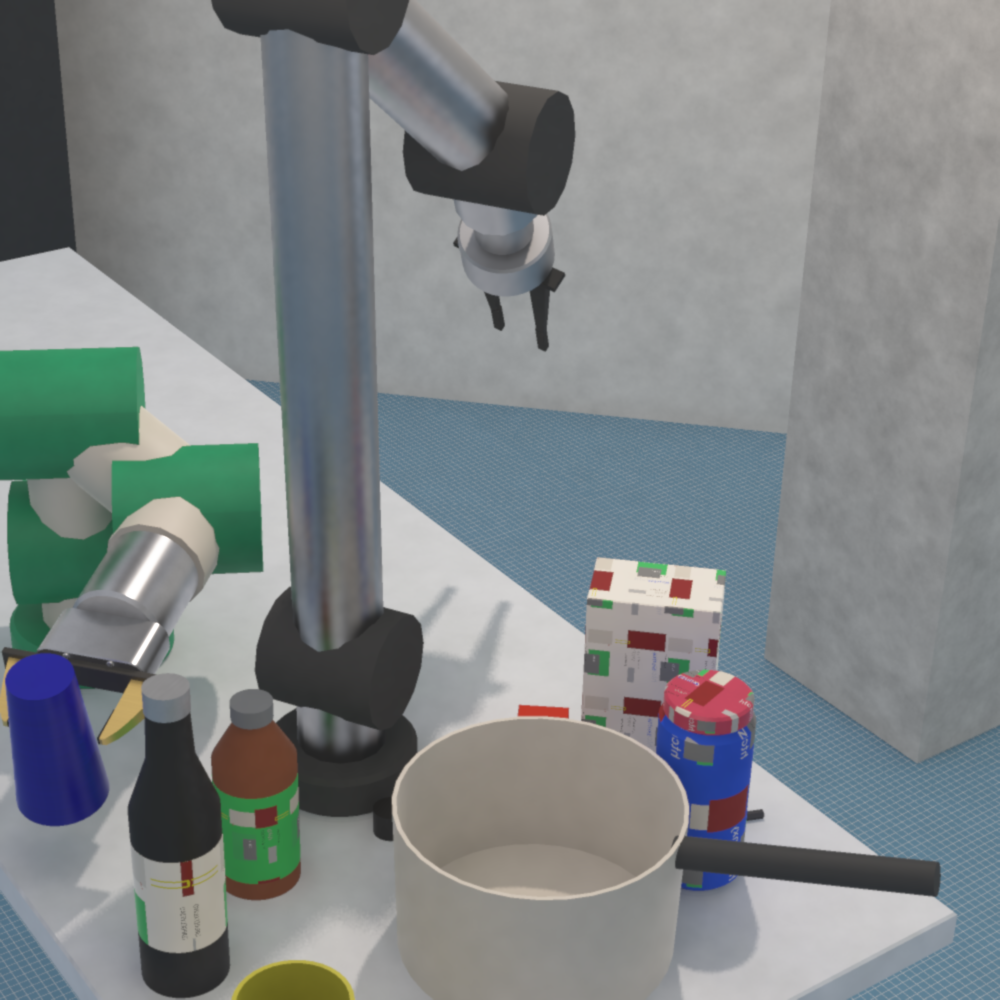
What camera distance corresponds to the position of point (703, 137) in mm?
3458

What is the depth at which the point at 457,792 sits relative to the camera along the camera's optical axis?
1.426m

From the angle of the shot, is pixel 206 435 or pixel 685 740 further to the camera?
pixel 206 435

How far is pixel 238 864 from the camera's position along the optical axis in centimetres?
140.2

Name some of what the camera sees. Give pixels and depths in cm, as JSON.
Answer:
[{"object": "pot", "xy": [567, 840], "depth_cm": 146.5}]

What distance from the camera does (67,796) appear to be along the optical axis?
53.77 inches

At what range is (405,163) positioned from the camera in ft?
4.657

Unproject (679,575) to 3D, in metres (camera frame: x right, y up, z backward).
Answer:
(0.135, -0.057, -1.494)

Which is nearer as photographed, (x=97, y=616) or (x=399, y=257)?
(x=97, y=616)

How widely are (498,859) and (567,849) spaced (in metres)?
0.053

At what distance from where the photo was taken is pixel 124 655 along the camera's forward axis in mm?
1409

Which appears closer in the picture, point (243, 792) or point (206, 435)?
point (243, 792)

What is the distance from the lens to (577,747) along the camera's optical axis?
142.6 cm

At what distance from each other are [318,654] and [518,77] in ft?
7.194

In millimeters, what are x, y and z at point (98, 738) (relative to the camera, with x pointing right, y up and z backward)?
(-276, -164, -1362)

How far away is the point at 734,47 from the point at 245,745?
2290 millimetres

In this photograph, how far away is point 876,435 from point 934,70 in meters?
0.509

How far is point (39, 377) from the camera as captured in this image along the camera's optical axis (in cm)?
152.1
